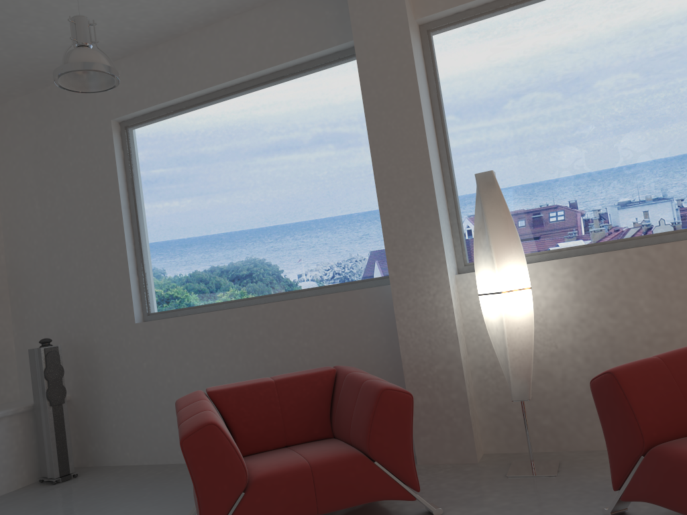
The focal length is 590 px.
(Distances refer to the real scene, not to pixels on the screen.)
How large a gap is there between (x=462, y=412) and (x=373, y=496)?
1.12 metres

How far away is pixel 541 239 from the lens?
3.93 m

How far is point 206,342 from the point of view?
4815mm

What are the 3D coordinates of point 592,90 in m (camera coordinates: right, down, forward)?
(1.60, -1.07, 3.82)

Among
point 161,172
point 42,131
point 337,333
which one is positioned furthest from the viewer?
point 42,131

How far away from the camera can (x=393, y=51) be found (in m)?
4.01

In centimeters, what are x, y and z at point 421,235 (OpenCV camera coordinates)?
(51, -15, 392)

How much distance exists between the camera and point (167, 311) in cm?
512

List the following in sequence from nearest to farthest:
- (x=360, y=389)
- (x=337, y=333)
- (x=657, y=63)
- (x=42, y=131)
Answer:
(x=360, y=389) → (x=657, y=63) → (x=337, y=333) → (x=42, y=131)

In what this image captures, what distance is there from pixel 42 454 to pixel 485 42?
475 cm

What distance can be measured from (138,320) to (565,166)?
3643 millimetres

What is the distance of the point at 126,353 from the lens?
5.14 metres

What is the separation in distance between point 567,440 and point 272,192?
2.77m

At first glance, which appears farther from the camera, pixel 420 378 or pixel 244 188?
pixel 244 188

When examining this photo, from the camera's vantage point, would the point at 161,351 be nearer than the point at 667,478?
No

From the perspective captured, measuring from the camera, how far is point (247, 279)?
4.82 metres

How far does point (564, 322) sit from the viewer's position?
3.75 metres

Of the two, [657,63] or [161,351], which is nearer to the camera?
[657,63]

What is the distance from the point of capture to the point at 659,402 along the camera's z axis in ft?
8.16

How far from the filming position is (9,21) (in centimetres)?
434

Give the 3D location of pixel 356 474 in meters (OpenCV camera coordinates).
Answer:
(0.06, 1.04, 2.86)

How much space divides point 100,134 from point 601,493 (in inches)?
186

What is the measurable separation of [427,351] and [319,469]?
4.33 ft
